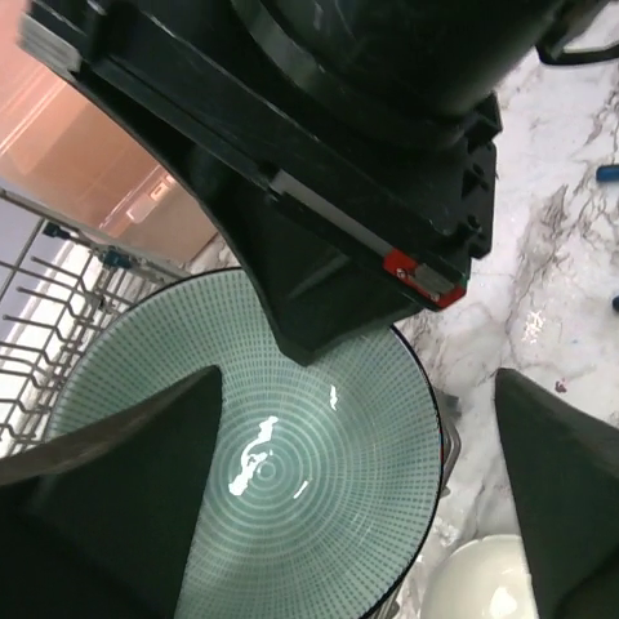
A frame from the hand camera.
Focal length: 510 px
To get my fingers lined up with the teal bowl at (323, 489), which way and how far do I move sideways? Something like 1.4 cm left.
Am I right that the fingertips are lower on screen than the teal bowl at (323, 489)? No.
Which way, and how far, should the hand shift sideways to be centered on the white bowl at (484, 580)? Estimate: 8.3 cm right.
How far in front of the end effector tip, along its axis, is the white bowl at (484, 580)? That'd be 0.7 cm.
